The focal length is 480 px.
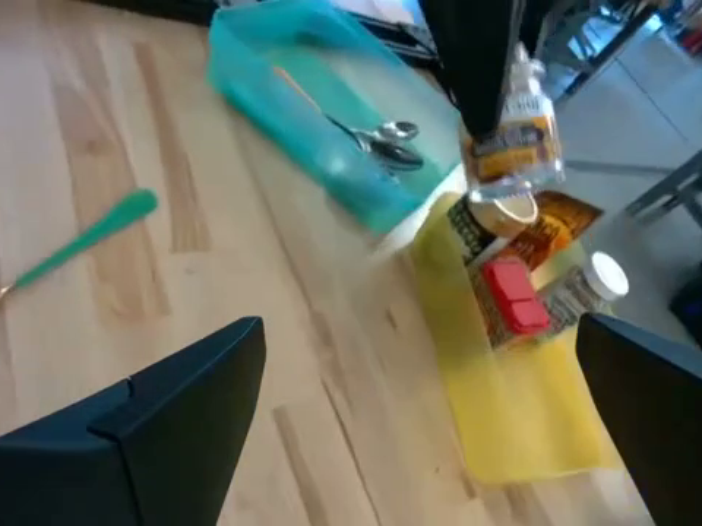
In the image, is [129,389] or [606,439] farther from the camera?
[606,439]

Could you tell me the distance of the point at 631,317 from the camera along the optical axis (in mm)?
2215

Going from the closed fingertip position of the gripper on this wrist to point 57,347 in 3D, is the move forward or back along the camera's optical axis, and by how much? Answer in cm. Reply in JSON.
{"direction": "forward", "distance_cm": 18.3}

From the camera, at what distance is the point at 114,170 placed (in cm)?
37.3

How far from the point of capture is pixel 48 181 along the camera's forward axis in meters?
0.344

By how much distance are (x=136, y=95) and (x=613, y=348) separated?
17.12 inches

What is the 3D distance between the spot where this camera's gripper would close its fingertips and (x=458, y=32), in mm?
125

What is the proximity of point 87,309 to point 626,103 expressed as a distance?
15.333 ft

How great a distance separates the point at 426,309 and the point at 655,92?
15.392 ft

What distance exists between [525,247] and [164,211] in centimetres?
33.8

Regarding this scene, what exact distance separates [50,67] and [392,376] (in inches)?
14.47

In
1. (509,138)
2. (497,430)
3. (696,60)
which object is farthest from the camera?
(696,60)

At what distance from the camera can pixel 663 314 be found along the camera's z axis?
2.370m

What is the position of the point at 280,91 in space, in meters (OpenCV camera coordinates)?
(-0.064, -0.157, 0.442)

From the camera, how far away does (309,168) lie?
1.527 ft

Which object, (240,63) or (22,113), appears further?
(240,63)

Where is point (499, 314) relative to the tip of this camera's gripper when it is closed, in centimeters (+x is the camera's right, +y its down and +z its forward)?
(10.0, 2.4, 26.8)

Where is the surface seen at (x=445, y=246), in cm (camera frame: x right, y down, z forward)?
(8.5, -1.5, 42.3)

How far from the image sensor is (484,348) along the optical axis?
35.7 centimetres

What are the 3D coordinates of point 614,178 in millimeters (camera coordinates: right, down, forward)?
(1762, -562, 3047)

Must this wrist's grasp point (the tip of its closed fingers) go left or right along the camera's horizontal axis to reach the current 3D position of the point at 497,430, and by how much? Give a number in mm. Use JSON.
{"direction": "right", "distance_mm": 87}

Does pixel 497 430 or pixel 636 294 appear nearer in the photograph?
pixel 497 430

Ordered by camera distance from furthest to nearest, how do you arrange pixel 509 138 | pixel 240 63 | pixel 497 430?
1. pixel 240 63
2. pixel 497 430
3. pixel 509 138

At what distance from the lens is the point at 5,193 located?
0.326 meters

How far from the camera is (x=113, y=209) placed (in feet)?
1.162

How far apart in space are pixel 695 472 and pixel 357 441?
0.285 meters

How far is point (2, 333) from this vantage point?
0.927ft
